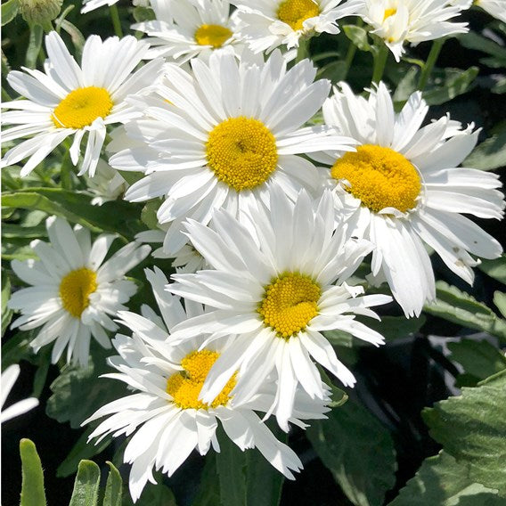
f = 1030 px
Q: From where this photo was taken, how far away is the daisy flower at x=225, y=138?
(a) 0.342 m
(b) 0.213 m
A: a
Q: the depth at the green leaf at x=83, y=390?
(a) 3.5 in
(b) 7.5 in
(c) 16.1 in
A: c
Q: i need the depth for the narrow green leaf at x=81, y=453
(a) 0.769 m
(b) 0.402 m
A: b
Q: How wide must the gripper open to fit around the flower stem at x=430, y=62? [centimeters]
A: 0.3 cm
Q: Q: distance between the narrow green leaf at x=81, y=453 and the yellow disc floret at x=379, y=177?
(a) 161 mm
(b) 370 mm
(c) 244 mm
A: a
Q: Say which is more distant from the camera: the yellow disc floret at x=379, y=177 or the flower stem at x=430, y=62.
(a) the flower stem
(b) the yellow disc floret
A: a
